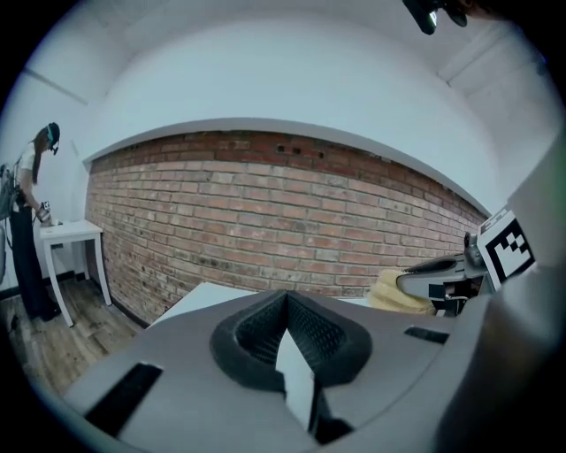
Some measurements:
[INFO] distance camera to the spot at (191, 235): 23.1 in
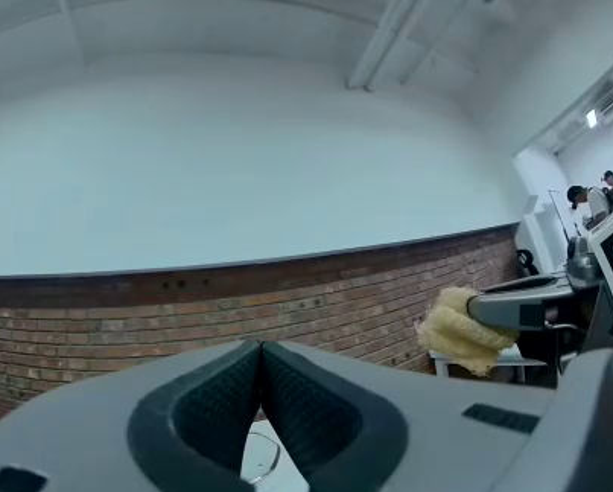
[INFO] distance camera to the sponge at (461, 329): 8.4 in
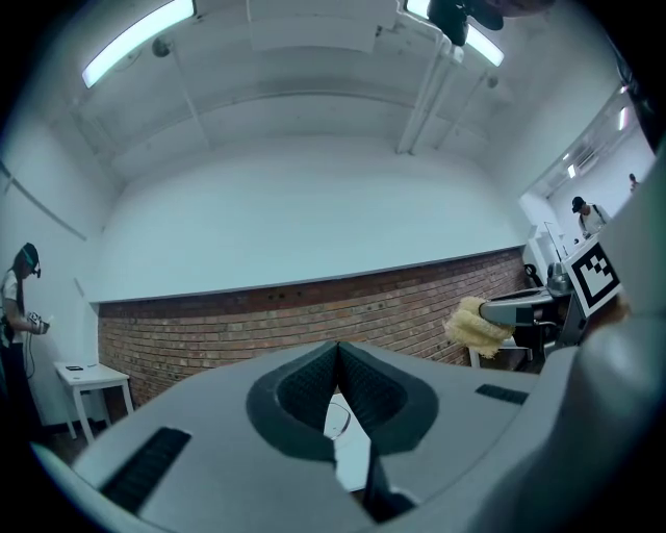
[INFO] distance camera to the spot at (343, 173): 50.5 in
